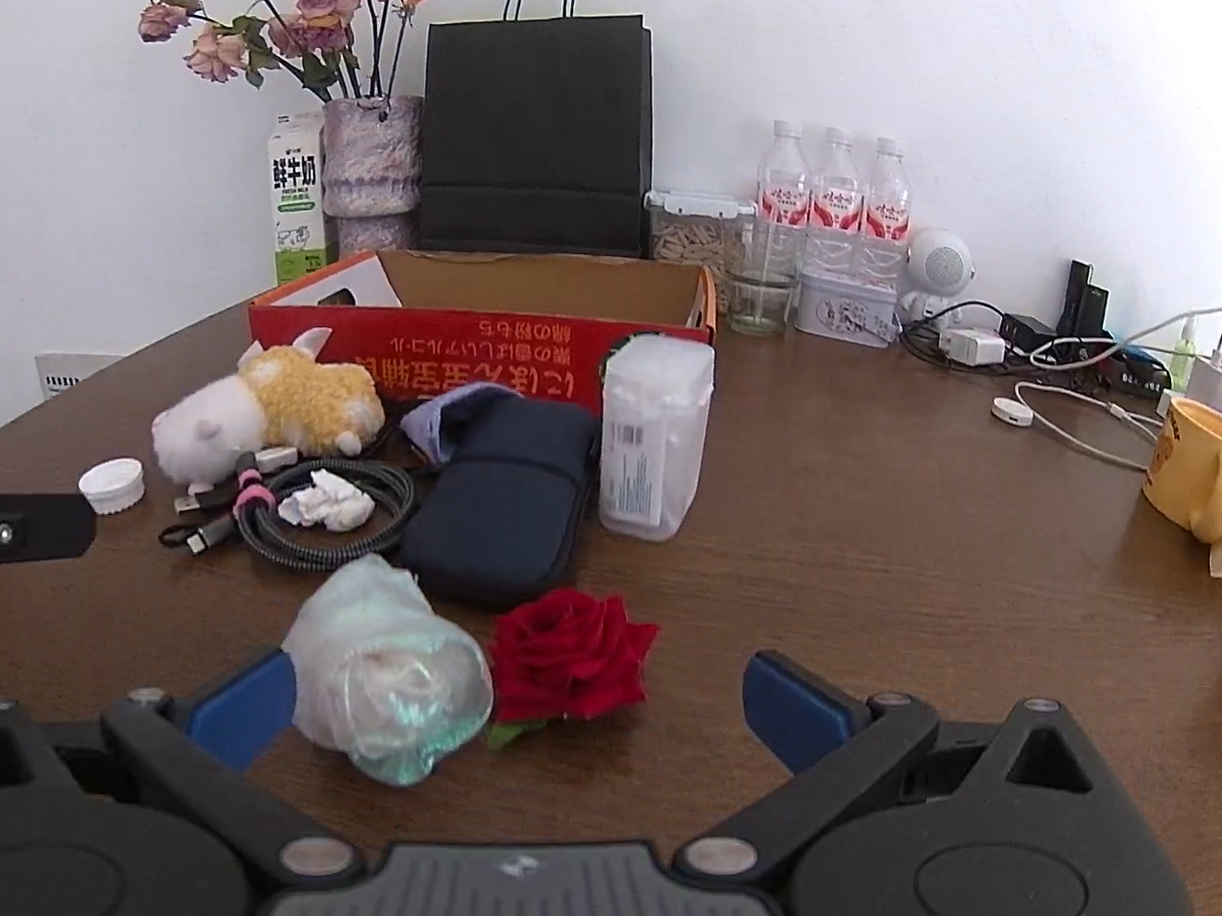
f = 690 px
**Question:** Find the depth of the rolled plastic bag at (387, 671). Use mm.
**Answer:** The rolled plastic bag at (387, 671) sits about 184 mm away.

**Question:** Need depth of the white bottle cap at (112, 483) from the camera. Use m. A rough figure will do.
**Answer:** 0.34 m or so.

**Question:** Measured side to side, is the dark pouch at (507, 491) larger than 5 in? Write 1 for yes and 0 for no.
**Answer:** 0

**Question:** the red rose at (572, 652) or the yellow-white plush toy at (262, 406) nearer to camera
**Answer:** I'd say the red rose.

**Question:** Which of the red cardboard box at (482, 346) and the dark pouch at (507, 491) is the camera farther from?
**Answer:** The red cardboard box is further away.

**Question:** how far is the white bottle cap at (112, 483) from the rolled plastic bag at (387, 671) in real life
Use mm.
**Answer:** It's about 260 mm.

